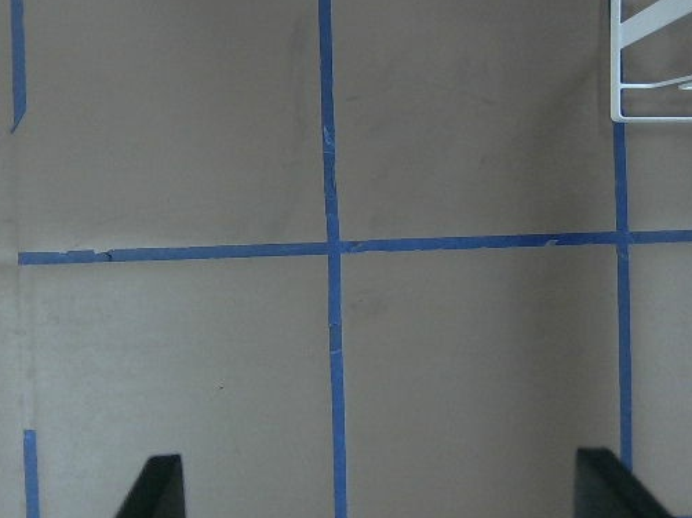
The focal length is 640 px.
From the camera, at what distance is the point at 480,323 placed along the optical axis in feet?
1.75

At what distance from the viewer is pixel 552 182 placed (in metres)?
0.53

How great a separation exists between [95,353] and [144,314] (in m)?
0.05

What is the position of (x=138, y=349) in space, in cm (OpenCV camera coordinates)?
(-16.7, 7.3, 51.3)

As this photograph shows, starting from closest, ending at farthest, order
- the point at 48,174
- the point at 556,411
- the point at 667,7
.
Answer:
the point at 667,7 < the point at 48,174 < the point at 556,411

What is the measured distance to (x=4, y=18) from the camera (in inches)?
19.13

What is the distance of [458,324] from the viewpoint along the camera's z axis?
531mm

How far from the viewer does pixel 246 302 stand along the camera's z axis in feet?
1.70

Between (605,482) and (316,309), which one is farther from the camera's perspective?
(316,309)

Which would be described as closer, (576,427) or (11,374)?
(11,374)

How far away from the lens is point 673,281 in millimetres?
542

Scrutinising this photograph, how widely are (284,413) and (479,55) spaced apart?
331 mm

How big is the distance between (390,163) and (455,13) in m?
0.13

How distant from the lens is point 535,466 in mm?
544

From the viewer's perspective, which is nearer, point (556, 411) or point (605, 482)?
point (605, 482)

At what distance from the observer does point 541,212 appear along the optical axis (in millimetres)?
530

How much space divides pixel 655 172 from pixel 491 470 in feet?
0.92

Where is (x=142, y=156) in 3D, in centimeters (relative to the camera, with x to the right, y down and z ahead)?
(-16.2, -8.2, 50.2)

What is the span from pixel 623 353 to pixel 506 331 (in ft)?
0.33

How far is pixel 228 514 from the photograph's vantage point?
0.53 metres

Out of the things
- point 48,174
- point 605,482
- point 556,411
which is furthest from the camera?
point 556,411

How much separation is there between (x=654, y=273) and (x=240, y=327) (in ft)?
1.13

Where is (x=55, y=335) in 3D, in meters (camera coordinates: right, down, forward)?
(-0.232, 0.061, 0.507)
